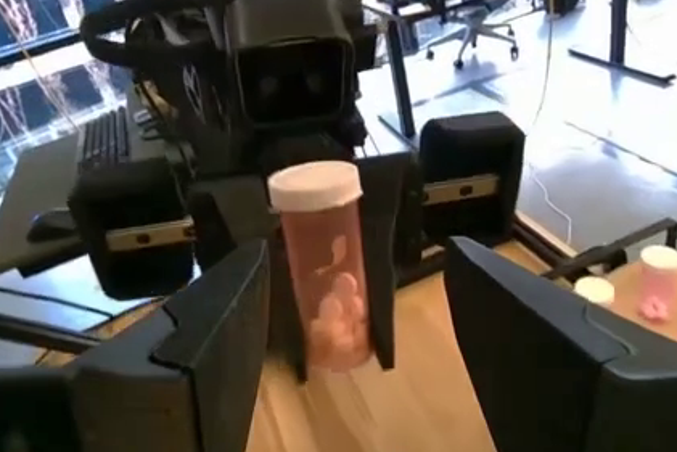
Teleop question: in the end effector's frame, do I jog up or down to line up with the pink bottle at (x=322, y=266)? down
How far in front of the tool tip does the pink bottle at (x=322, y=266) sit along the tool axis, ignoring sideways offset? approximately 3.9 cm
